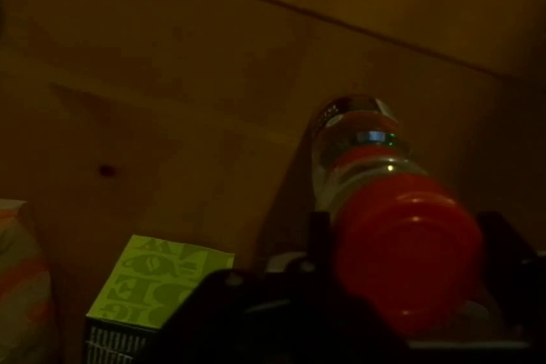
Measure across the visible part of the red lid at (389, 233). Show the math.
Actual size ≈ 5.1 cm
Endpoints: (352, 195), (460, 304)
Size in the image = √((460 − 352)² + (304 − 195)²) = 153 px
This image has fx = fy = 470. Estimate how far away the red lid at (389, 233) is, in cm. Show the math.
Distance = focal length × actual size ÷ size in the image = 470 × 5.1 ÷ 153 = 15.7 cm
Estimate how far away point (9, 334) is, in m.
0.250
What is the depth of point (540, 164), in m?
0.305
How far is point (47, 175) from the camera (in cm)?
29.2
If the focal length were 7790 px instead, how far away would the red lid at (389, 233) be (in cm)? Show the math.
Distance = focal length × actual size ÷ size in the image = 7790 × 5.1 ÷ 153 = 259.7 cm
